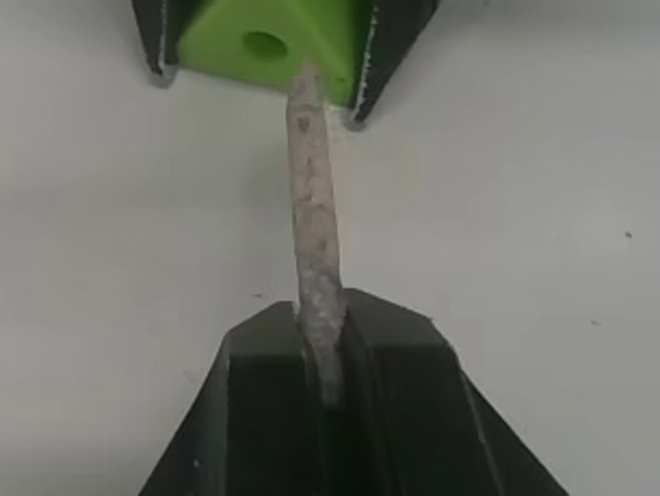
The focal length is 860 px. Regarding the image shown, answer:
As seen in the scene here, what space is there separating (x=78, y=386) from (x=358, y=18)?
6.9 centimetres

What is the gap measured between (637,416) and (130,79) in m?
0.090

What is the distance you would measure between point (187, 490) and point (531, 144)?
0.086 metres

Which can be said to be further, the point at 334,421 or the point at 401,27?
the point at 401,27

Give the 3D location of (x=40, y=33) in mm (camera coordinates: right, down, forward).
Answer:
(-48, -36, 138)

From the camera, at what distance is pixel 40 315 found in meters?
0.119

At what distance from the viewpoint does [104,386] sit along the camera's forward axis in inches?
4.54

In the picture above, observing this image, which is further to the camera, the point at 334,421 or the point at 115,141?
the point at 115,141

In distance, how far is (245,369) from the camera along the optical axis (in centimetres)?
7.5

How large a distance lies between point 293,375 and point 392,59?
0.217 ft

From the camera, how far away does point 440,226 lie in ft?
0.418

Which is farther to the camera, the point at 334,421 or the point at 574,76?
the point at 574,76

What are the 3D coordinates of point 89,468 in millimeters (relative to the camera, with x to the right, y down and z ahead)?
(-32, 29, 111)

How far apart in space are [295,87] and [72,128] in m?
0.040

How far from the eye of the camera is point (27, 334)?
4.64 inches

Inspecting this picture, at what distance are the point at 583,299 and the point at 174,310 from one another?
58 millimetres

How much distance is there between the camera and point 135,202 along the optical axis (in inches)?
4.99

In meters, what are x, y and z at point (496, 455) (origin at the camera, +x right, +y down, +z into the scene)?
(0.013, 0.016, 0.069)

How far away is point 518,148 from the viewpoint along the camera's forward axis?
0.437ft

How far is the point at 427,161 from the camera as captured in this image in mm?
132

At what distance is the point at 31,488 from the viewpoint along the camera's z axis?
0.110m
